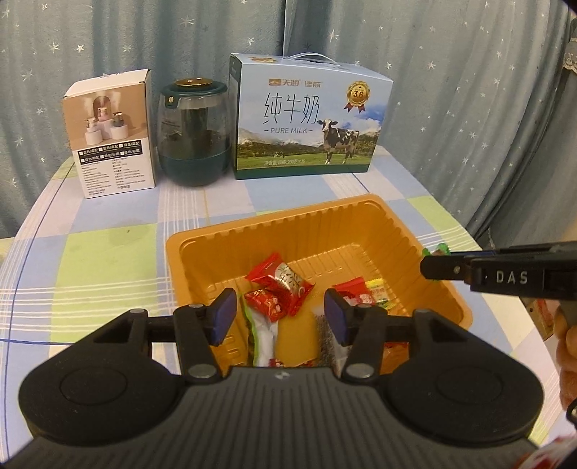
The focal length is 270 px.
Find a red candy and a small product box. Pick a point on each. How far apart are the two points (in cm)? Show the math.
Red candy: at (271, 274), depth ≈ 27.4 cm
Small product box: at (107, 109), depth ≈ 29.7 cm
Difference across the image ≈ 32.0 cm
Depth difference = 29.7 - 27.4 = 2.3 cm
Distance = sqrt(difference across the image^2 + depth difference^2) = sqrt(32.0^2 + 2.3^2) = 32.1 cm
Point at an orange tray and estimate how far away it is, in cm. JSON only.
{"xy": [337, 241], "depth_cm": 35.0}
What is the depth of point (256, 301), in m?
0.262
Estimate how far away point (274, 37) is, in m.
0.428
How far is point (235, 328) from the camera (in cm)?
26.1
